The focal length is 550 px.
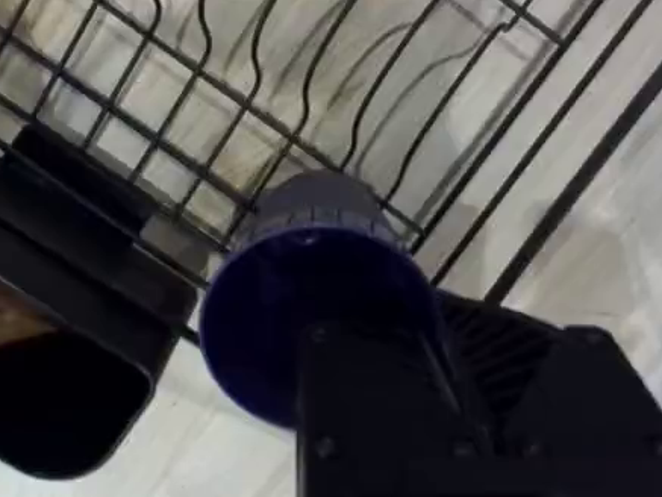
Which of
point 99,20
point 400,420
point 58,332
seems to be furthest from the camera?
point 99,20

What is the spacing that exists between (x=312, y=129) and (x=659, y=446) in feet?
0.674

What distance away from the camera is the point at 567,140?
0.300 m

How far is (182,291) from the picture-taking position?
0.241 m

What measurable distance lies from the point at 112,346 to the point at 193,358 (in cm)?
13.4

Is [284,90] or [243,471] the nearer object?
[284,90]

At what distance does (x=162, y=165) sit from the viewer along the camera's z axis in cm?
28.0

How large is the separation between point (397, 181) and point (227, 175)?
0.288ft

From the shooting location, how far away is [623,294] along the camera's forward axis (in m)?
0.315

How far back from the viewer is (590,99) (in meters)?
0.298

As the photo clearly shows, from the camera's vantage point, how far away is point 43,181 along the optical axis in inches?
9.34

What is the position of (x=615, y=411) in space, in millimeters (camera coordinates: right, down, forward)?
(70, 40, 140)

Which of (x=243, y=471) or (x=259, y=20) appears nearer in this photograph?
(x=259, y=20)

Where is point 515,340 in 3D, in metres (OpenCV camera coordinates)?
(0.055, 0.028, 0.169)

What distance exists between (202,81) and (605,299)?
0.804ft

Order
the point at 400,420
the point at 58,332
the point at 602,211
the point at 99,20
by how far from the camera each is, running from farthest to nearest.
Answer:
1. the point at 602,211
2. the point at 99,20
3. the point at 58,332
4. the point at 400,420

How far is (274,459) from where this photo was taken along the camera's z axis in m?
0.308

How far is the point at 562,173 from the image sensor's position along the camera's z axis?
30.2 cm

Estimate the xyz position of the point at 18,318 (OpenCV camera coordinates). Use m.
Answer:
(-0.110, 0.025, 0.186)

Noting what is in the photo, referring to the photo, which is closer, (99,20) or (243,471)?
(99,20)

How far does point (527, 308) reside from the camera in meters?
0.311

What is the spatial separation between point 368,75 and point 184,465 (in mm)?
235

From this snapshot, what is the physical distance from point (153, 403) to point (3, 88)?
7.16 inches
